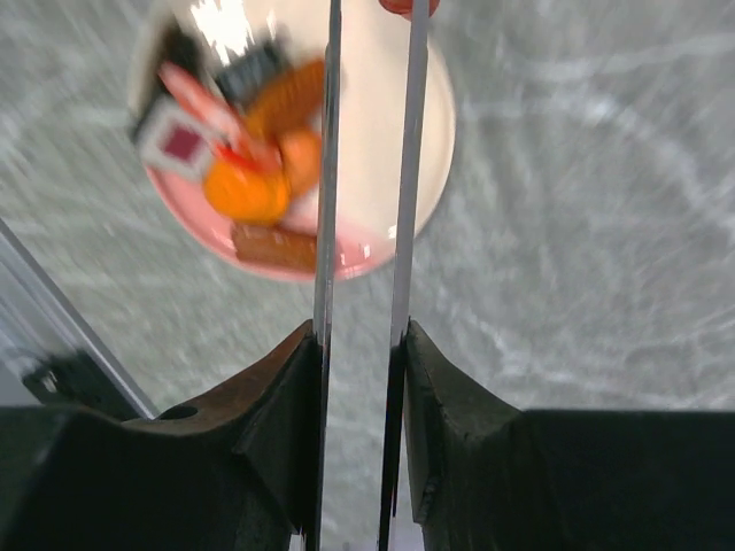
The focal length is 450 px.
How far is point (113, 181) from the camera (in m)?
0.33
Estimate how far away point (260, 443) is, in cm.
6.3
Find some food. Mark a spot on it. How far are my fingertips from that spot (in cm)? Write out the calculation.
Where the fingertips would meet: at (359, 329), depth ≈ 14.9 cm
Food: at (281, 247), depth ≈ 32.0 cm
Ahead = object depth − fingertip depth = 32.0 − 14.9 = 17.1 cm
Right of the fingertips ≈ -6.1 cm
Down from the fingertips ≈ -3.7 cm
Total distance = √(ahead² + right² + down²) = √(17.1² + (-6.1)² + (-3.7)²) = 18.5 cm
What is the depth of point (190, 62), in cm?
26.7
